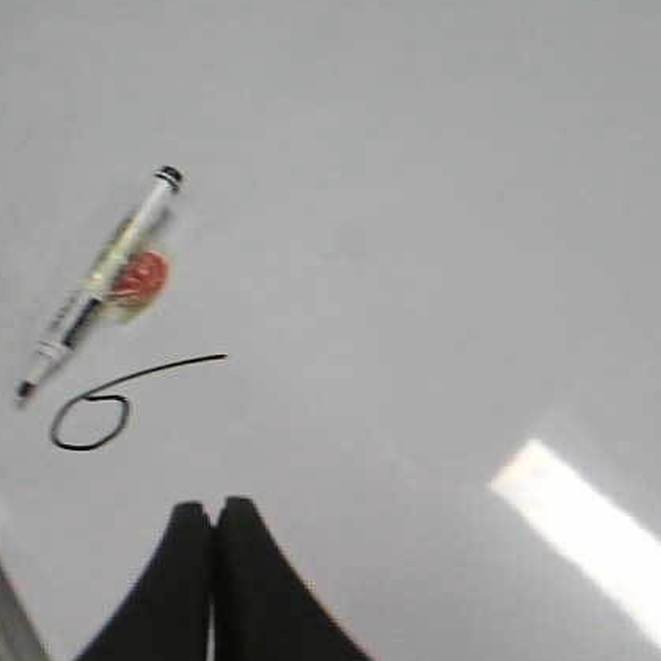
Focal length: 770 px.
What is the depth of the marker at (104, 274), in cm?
41.2
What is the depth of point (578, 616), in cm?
29.1
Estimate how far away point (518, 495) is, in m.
0.31
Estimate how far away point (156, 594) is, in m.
0.09
